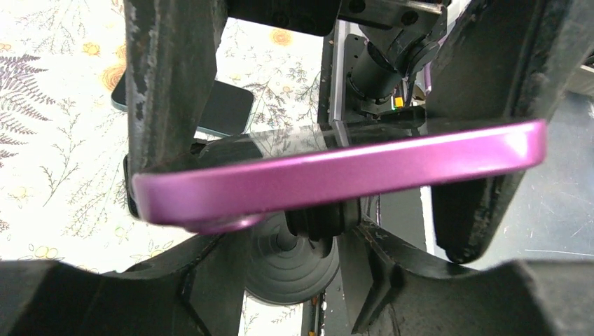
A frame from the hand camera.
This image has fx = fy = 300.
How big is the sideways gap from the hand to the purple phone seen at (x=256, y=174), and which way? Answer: 0.3 cm to the left
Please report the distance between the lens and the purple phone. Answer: Around 4.1 cm
